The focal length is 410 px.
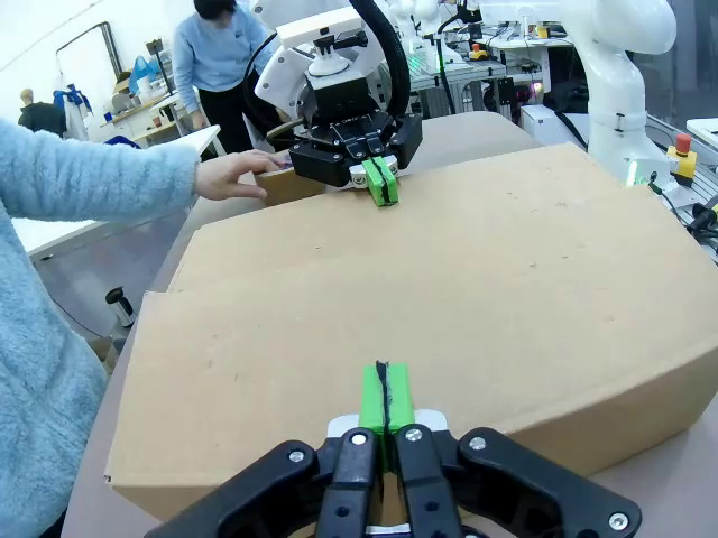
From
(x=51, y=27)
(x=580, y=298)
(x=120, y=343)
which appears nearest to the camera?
(x=580, y=298)

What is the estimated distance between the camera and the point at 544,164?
0.999 ft

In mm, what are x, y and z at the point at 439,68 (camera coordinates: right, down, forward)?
(431, -1082, 1920)

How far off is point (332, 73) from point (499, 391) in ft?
1.044

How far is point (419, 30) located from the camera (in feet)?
6.512

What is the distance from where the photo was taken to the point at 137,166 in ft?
1.539

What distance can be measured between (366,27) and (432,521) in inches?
15.72

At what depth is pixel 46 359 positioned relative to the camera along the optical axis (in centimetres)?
35.5

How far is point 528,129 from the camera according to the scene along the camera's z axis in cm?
191.4

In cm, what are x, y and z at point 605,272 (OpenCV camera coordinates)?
(13.5, -0.1, 19.3)

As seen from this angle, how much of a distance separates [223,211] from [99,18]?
4.838 m

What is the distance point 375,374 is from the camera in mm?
137

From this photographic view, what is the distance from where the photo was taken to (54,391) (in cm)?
35.3

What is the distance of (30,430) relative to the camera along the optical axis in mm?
298

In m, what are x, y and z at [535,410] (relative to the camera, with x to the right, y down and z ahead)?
(0.071, 0.054, 0.146)

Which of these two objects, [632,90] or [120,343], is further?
[120,343]

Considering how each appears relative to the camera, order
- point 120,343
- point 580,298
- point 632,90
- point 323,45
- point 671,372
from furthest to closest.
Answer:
point 120,343
point 632,90
point 323,45
point 580,298
point 671,372

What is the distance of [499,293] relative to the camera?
20.3 cm

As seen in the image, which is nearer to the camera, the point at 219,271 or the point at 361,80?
the point at 219,271

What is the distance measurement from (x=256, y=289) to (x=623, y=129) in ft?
2.168

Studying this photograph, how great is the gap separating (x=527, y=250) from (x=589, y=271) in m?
0.040

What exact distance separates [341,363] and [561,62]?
2.556 metres

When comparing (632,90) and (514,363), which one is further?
(632,90)
